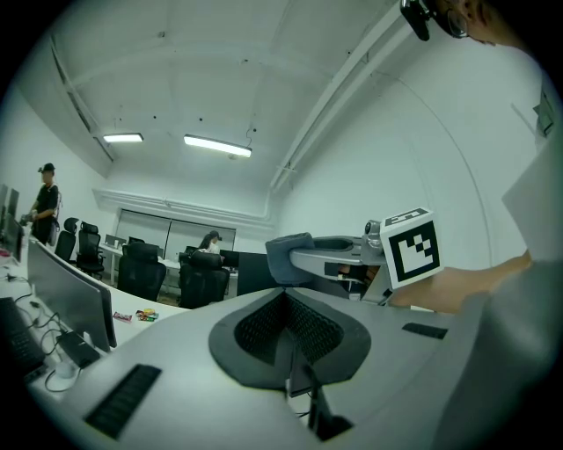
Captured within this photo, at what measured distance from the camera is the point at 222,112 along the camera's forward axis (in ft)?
5.863

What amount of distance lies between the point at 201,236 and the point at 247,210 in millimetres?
1414

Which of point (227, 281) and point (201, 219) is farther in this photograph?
point (201, 219)

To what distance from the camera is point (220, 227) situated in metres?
3.369

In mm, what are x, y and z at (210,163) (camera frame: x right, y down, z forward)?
(-1795, -1568, 2936)

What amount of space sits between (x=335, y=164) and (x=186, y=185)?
339.9 cm

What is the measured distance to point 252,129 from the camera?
7.186 ft

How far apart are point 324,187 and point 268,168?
1.872 metres

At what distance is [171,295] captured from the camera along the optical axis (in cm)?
233.2

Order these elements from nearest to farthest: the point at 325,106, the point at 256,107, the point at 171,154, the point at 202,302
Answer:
the point at 202,302
the point at 325,106
the point at 256,107
the point at 171,154

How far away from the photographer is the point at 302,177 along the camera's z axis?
2.616 metres

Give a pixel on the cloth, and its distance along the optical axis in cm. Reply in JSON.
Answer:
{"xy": [284, 256], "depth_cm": 19.9}

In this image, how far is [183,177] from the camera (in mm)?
2870

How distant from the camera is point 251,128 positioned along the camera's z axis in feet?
7.099

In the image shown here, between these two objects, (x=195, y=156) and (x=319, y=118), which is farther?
(x=195, y=156)

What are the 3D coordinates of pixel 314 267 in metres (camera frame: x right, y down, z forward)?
(0.043, 0.056, 0.167)

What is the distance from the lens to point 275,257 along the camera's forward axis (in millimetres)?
202

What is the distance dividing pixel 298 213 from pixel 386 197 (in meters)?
1.697
